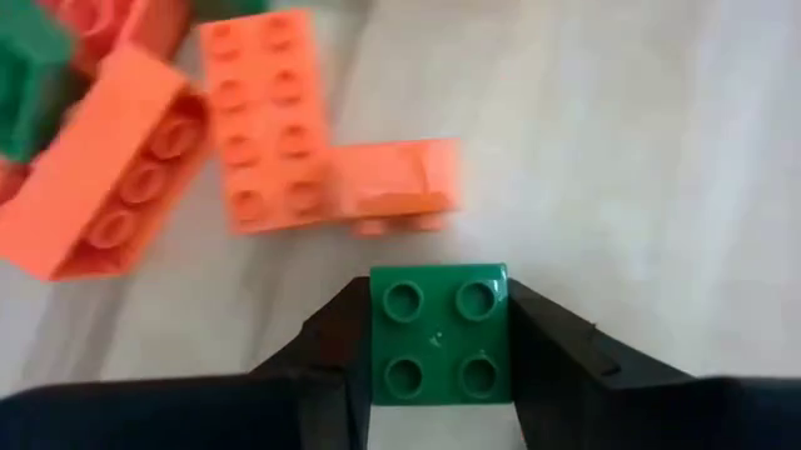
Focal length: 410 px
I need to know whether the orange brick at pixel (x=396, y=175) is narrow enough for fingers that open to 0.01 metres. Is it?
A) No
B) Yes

A) No

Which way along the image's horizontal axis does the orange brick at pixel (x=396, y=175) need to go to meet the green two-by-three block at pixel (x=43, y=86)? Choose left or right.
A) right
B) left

B) left

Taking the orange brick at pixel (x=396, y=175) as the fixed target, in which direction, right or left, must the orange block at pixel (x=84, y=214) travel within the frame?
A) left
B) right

B) right

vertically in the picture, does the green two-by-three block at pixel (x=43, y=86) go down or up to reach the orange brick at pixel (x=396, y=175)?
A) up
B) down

B) down

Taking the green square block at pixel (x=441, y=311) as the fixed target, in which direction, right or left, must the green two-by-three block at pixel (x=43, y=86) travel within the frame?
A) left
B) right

B) right

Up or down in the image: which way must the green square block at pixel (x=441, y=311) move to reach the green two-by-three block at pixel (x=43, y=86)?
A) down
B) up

B) up

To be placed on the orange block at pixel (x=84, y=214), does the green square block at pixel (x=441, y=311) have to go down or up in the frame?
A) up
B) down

A) up

